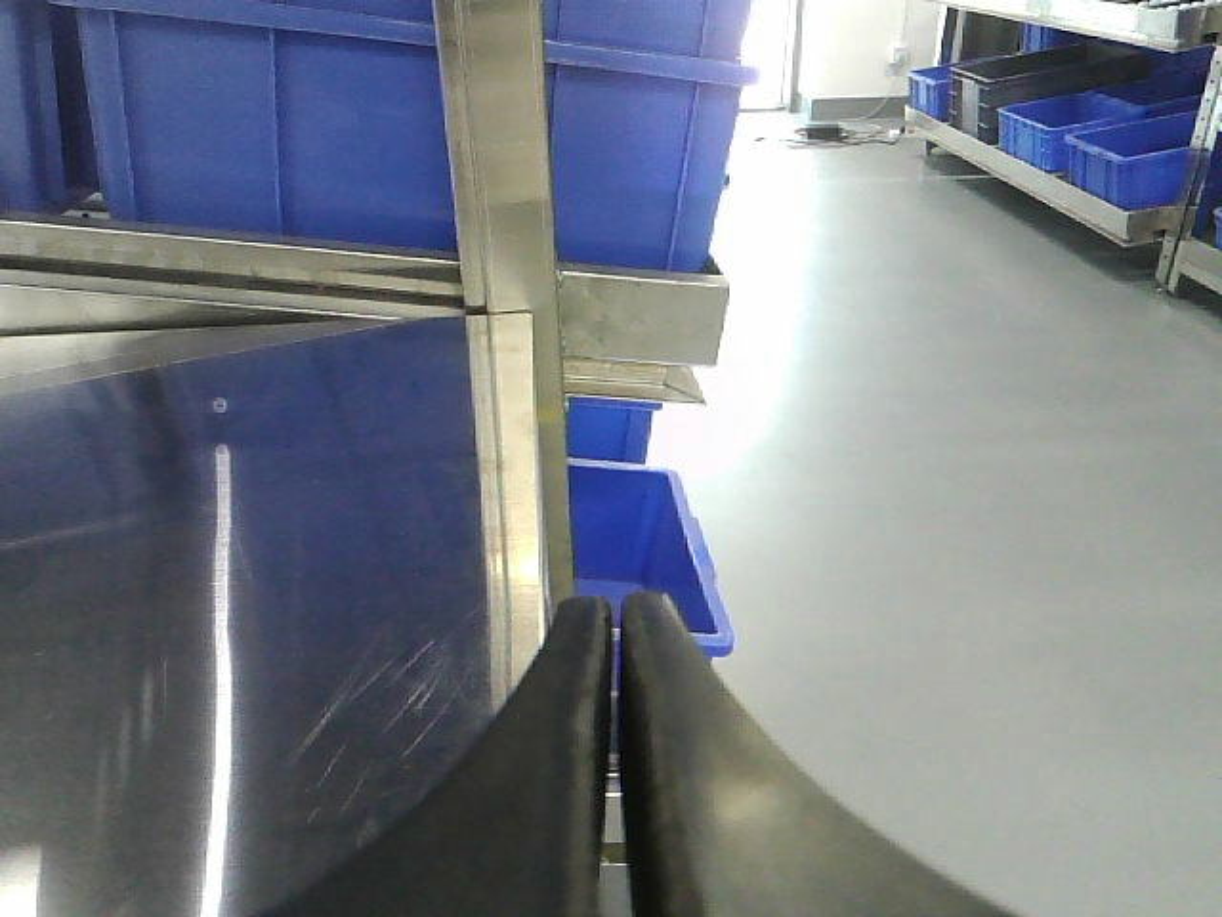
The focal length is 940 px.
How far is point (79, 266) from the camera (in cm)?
66.3
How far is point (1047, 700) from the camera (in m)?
1.397
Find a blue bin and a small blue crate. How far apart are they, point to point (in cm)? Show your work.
Blue bin: pixel (638, 539), depth ≈ 109.4 cm
Small blue crate: pixel (1131, 163), depth ≈ 259.9 cm
Offset in the image plane ≈ 162.7 cm
Depth offset = 259.9 - 109.4 = 150.5 cm
Total distance = √(offset in the image plane² + depth offset²) = √(162.7² + 150.5²) = 221.6 cm
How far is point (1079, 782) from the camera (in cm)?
127.5
